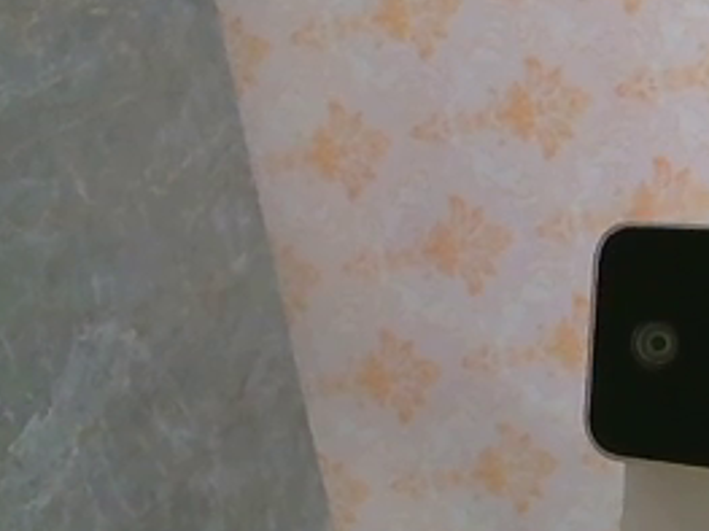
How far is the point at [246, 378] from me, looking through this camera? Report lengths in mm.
That's 552 millimeters.
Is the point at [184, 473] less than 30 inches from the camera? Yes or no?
Yes
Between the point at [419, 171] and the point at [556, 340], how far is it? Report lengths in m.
Roughly 0.131 meters in a straight line.
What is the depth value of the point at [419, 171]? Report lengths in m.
Roughly 0.639 meters.
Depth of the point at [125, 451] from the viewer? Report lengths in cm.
44.2 centimeters or so.
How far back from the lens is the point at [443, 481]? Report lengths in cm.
About 66.0 centimeters from the camera.
